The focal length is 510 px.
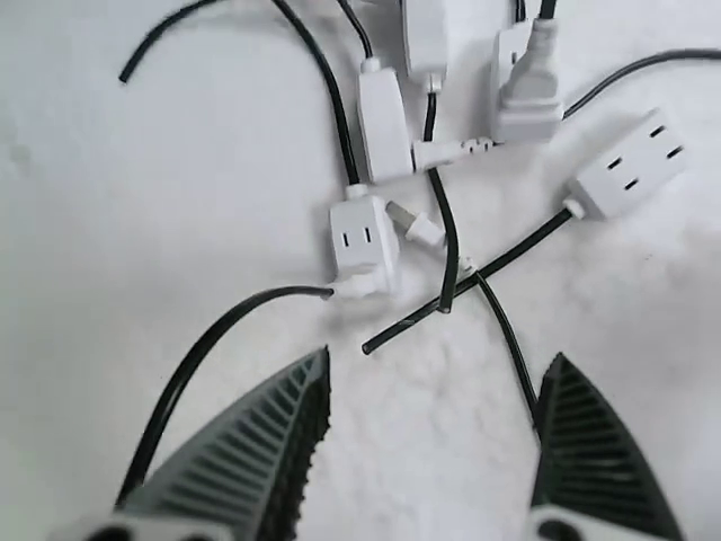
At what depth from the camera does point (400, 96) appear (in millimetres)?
235

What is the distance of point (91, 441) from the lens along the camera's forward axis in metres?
0.295

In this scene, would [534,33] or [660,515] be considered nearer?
[660,515]

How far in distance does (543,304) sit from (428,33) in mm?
143

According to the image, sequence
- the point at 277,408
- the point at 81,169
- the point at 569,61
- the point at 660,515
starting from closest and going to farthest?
the point at 660,515 < the point at 277,408 < the point at 569,61 < the point at 81,169

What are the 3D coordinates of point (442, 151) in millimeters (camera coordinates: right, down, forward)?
(38, -56, 241)

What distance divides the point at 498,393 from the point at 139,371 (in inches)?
7.83

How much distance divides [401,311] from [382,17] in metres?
0.150

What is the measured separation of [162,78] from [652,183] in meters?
0.254

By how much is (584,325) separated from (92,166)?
278 mm

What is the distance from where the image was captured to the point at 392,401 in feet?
0.892

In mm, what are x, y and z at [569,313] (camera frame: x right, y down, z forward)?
(105, 22, 258)

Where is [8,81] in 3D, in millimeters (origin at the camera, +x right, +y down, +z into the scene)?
(-201, -108, 289)

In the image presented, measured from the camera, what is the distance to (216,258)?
0.921 ft

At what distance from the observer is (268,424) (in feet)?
0.328

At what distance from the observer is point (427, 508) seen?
10.68 inches

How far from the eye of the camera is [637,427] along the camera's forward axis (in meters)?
0.256

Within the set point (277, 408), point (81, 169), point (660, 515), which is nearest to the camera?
point (660, 515)

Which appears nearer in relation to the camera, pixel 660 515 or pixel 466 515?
pixel 660 515

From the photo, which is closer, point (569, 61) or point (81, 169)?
point (569, 61)

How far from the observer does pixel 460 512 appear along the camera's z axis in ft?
0.883

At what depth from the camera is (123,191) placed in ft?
0.936

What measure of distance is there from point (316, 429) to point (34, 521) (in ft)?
0.951
